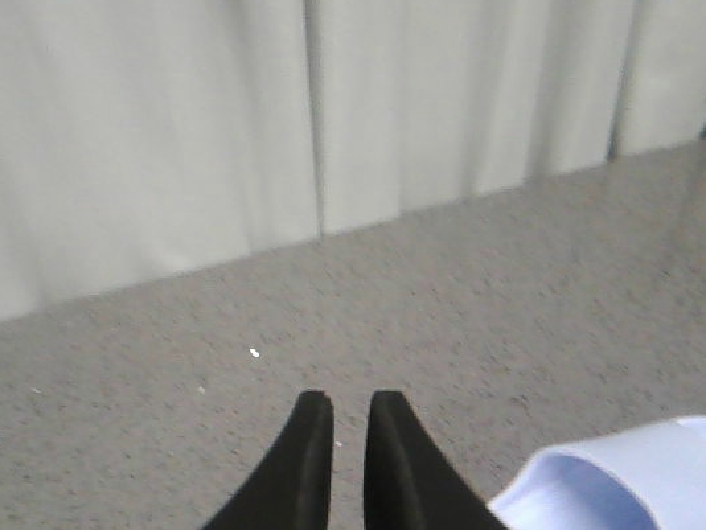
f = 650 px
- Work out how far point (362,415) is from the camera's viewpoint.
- 46.6 cm
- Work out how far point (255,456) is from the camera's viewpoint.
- 43.2 cm
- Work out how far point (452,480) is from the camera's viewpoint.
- 8.5 cm
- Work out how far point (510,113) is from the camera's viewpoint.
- 67.6 cm
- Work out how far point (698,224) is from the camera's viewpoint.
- 70.2 cm
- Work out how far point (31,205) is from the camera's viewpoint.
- 48.8 cm
